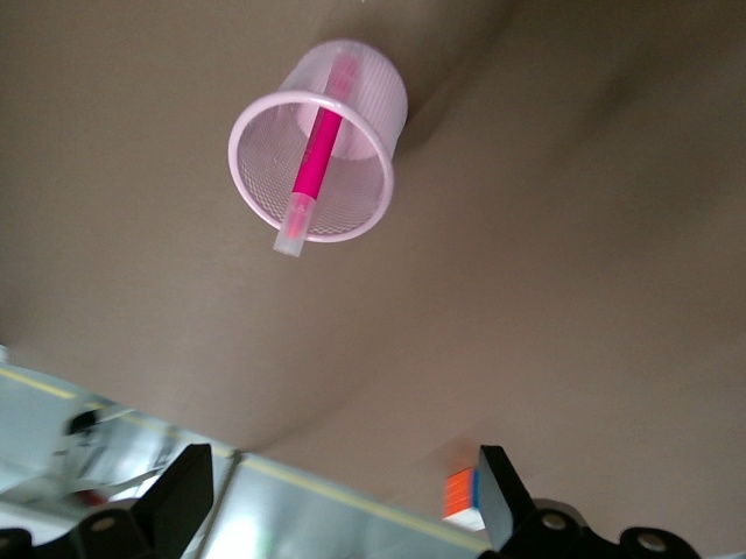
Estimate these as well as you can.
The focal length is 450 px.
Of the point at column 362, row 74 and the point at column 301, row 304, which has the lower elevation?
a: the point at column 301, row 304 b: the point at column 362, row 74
a
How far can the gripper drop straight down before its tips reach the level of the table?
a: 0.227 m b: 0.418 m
a
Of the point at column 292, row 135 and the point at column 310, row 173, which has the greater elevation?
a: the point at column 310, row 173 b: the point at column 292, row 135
a
